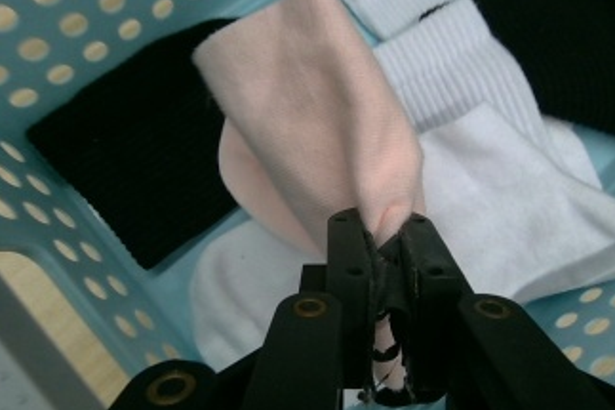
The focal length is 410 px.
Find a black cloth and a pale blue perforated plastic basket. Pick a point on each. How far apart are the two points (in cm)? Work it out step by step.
Black cloth: at (128, 142), depth ≈ 16.2 cm
Pale blue perforated plastic basket: at (25, 46), depth ≈ 13.2 cm
Offset in the image plane ≈ 3.1 cm
Depth offset = 16.2 - 13.2 = 3.0 cm
Distance = √(offset in the image plane² + depth offset²) = √(3.1² + 3.0²) = 4.3 cm
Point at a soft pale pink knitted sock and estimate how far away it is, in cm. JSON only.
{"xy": [330, 159], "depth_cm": 11.8}
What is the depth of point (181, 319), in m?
0.16
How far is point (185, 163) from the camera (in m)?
0.17
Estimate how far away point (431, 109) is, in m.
0.17
